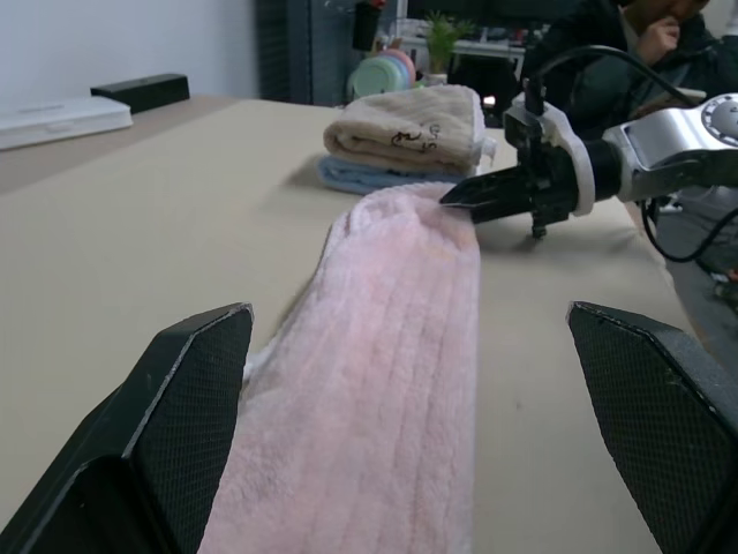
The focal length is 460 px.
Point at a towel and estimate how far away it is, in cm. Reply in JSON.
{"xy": [352, 456], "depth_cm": 19.1}
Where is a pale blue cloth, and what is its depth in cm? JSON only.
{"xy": [341, 176], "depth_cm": 47.2}
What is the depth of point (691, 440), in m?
0.064
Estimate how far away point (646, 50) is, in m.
1.011
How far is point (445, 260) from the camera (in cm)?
34.4
